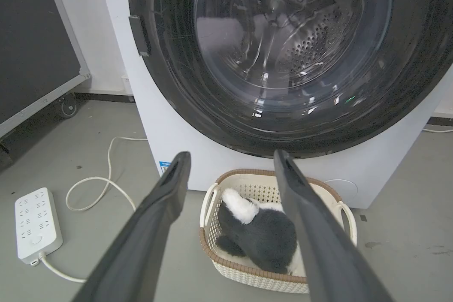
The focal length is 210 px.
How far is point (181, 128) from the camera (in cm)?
48.9
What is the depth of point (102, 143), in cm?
87.9
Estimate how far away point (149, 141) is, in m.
0.530
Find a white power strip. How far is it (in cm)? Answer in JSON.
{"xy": [38, 228], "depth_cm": 55.1}
